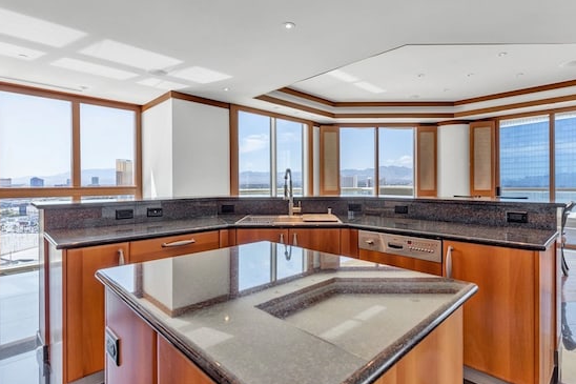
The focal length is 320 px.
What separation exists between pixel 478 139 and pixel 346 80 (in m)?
3.39

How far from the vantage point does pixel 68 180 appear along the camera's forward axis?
4.95 m

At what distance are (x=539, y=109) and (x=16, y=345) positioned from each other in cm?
761

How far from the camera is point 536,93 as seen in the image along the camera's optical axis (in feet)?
15.9

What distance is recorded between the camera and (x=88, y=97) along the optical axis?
4.94 meters

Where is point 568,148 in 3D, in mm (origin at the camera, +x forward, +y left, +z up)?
(5433, -4968, 766)

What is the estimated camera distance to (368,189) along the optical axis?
6984mm

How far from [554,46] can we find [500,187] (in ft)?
11.4

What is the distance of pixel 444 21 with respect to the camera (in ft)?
7.39

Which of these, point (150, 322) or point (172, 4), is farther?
point (172, 4)

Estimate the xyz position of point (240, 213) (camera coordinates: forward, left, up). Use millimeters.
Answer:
(3286, 477, -208)

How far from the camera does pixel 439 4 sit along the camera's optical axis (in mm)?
2042

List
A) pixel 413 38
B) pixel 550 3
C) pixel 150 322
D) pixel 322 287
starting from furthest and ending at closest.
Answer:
pixel 413 38, pixel 550 3, pixel 322 287, pixel 150 322

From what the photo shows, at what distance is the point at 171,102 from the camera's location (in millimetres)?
4438

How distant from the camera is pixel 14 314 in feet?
10.4

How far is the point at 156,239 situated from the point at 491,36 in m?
2.98

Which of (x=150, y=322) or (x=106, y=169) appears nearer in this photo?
(x=150, y=322)

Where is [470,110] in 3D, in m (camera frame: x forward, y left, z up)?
(5.85, -3.45, 1.53)

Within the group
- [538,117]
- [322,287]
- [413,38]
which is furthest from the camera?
[538,117]

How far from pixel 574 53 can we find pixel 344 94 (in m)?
3.05

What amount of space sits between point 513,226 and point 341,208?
4.74 feet

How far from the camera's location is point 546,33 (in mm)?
2403

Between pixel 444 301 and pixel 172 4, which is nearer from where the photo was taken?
pixel 444 301
